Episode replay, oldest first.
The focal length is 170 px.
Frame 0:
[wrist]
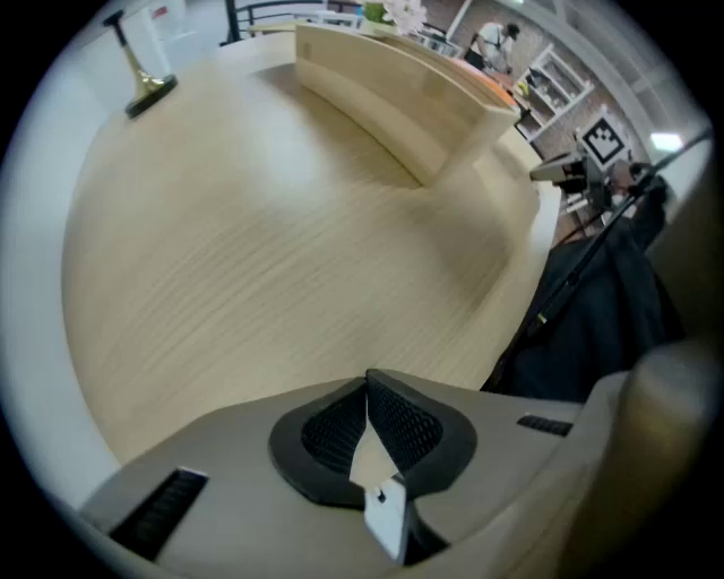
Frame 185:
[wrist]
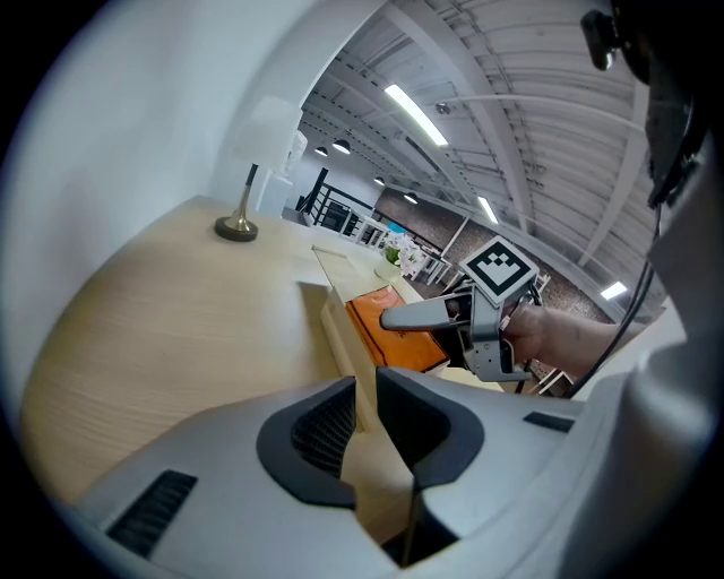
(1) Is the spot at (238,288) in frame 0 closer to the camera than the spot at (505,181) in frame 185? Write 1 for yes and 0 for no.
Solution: 1
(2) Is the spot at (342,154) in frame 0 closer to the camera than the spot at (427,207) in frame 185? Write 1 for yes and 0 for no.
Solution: 1
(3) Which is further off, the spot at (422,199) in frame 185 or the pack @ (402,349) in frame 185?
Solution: The spot at (422,199) in frame 185.
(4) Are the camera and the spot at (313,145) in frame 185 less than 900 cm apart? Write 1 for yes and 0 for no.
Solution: 1
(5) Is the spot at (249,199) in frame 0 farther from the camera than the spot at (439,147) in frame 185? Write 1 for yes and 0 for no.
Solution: 0
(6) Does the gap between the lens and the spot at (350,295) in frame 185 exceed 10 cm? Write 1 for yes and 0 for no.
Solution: 1
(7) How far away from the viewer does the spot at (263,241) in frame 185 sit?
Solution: ~47.6 cm.
